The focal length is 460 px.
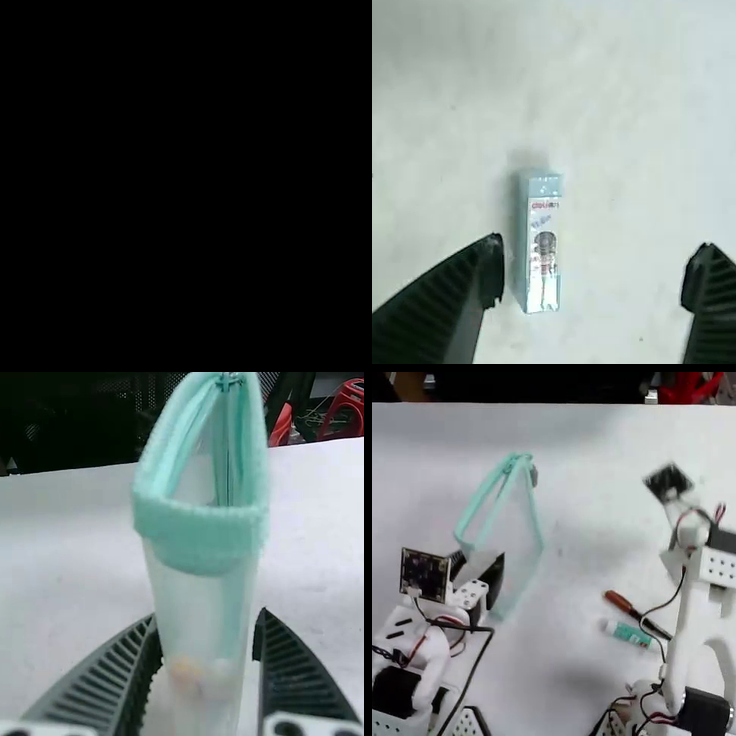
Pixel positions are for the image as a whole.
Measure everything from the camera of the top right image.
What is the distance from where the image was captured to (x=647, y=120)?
0.765 feet

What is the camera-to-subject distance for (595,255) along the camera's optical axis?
0.768 ft

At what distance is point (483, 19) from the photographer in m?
0.202

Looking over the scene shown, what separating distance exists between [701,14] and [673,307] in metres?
0.152

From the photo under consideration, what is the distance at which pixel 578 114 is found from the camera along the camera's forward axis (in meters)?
0.221

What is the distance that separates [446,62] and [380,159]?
51 millimetres

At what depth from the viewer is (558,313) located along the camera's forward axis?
0.231 metres

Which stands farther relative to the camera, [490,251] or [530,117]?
[530,117]

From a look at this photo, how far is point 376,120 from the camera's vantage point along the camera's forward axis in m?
0.193

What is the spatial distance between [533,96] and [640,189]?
0.241 feet

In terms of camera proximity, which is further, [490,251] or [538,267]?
[538,267]

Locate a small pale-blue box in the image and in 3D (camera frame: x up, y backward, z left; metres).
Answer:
(537, 239), at (-0.026, -0.206, 0.007)

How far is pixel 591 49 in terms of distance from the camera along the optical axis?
8.62 inches

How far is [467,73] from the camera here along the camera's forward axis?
0.202 metres

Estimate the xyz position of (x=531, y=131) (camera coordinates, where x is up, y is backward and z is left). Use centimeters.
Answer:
(2.4, -21.3, 1.0)

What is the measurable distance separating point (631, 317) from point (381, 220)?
0.137m

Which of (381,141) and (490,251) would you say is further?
(381,141)

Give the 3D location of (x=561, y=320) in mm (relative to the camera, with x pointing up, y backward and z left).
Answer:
(-70, -232, -4)
